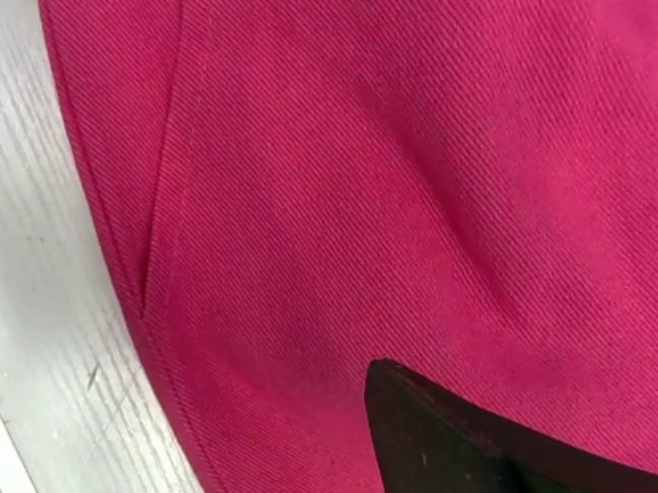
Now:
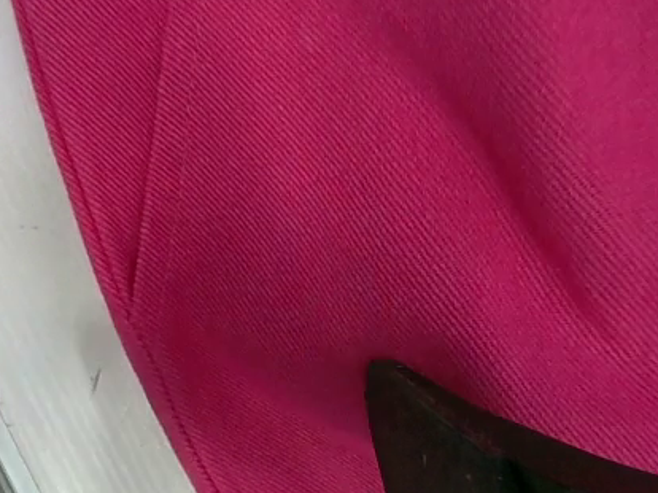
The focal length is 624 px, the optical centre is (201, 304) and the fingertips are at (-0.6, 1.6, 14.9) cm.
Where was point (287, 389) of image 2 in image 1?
[270, 375]
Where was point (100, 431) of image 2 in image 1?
[94, 423]
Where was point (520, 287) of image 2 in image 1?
[456, 288]
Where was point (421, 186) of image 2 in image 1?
[383, 210]
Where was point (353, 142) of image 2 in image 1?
[328, 174]
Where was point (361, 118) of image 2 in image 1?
[334, 155]
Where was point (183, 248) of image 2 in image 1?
[183, 259]
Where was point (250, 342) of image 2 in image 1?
[237, 338]
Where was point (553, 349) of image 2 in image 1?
[481, 335]
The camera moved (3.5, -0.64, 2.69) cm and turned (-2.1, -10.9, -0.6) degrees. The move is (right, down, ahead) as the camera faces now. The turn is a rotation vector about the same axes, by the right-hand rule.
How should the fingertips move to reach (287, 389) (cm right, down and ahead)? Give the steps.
In image 1: (270, 375)
Lens distortion: small
Corrected for the turn = (270, 375) rotated by (2.1, 10.9, 0.6) degrees = (393, 356)
Parallax in x = 393 - 287 = 106 px
Pixels from centre = 393 - 201 = 192 px
Depth = (focal length * move right - pixels from centre * move ahead) / parallax = (624 * 3.5 - 192 * 2.69) / 106 = (2184 - 516.48) / 106 = 1667.52 / 106 = 15.7 cm
Right of the camera = (x - centre x) * depth / focal length = (287 - 201) * 15.7 / 624 = 2.2 cm
Down from the camera = (y - centre y) * depth / focal length = (389 - 304) * 15.7 / 624 = 2.1 cm
Offset = (right, down, depth) - fingertips = (2.2, 2.1, 15.7) - (-0.6, 1.6, 14.9) = (2.8, 0.5, 0.8) cm
Would the fingertips close on that exact spot? maybe
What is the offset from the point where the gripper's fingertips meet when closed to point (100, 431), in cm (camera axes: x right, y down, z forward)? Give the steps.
In image 1: (94, 423)
Lens distortion: small
Corrected for the turn = (94, 423) rotated by (2.1, 10.9, 0.6) degrees = (213, 397)
Parallax in x = 213 - 100 = 113 px
Pixels from centre = 213 - 201 = 12 px
Depth = (focal length * move right - pixels from centre * move ahead) / parallax = (624 * 3.5 - 12 * 2.69) / 113 = (2184 - 32.28) / 113 = 2151.72 / 113 = 19.0 cm
Right of the camera = (x - centre x) * depth / focal length = (100 - 201) * 19.0 / 624 = -3.1 cm
Down from the camera = (y - centre y) * depth / focal length = (431 - 304) * 19.0 / 624 = 3.9 cm
Offset = (right, down, depth) - fingertips = (-3.1, 3.9, 19.0) - (-0.6, 1.6, 14.9) = (-2.5, 2.3, 4.1) cm
Would the fingertips close on that exact spot? no
